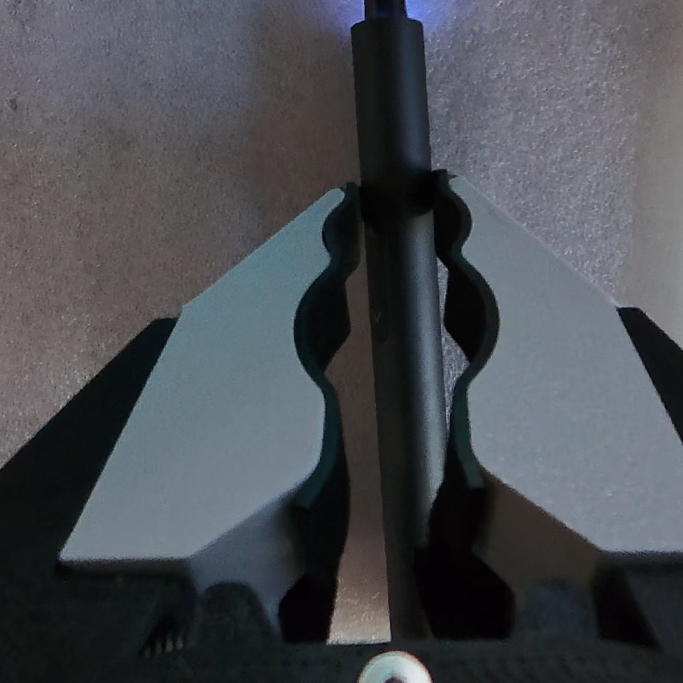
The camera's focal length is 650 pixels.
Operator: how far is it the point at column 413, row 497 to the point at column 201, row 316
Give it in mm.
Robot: 73
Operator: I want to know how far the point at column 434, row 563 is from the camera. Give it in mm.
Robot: 152
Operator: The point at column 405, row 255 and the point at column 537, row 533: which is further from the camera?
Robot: point at column 405, row 255
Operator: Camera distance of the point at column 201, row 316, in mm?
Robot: 98
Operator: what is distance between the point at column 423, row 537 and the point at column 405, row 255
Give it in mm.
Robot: 63
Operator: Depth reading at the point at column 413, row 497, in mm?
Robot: 149
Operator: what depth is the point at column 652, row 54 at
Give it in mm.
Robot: 136
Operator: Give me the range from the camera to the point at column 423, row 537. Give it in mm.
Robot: 150
